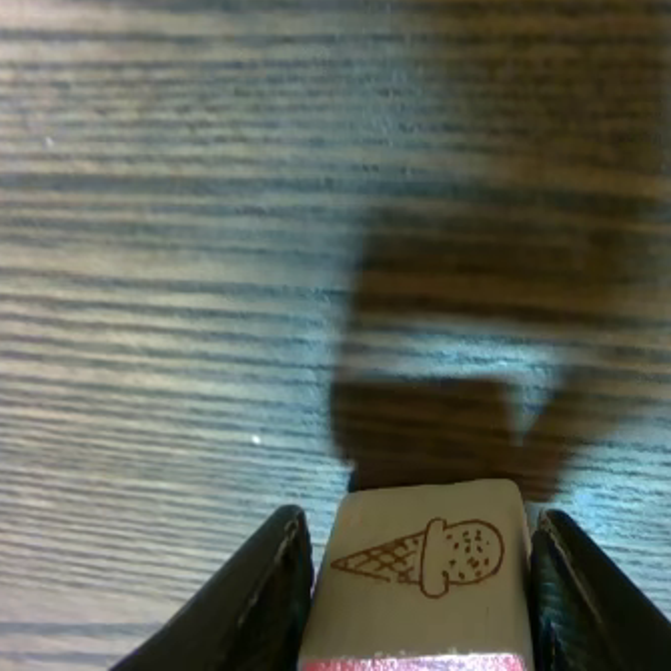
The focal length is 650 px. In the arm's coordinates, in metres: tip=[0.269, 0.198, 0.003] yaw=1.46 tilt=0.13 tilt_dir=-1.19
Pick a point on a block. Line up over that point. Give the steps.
Block: at (419, 607)
Going straight down, the gripper lands at: (419, 546)
Offset right in the image ≈ 0.002 m
Offset up in the image ≈ 0.004 m
Image right, in the arm's axes = (cos(yaw), sin(yaw)) = (cos(1.46), sin(1.46)) = (0.111, 0.994)
Image up, in the arm's axes = (-sin(yaw), cos(yaw)) = (-0.994, 0.111)
Move = offset right * image right + offset up * image up = 0.002 * (0.111, 0.994) + 0.004 * (-0.994, 0.111) = (-0.004, 0.002) m
New position = tip + move = (0.269, 0.198) + (-0.004, 0.002) = (0.265, 0.200) m
Distance to move = sqrt((-0.004)^2 + 0.002^2) = 0.004 m
Lined up before the move (within 0.02 m)? 0.004 < 0.02, so yes
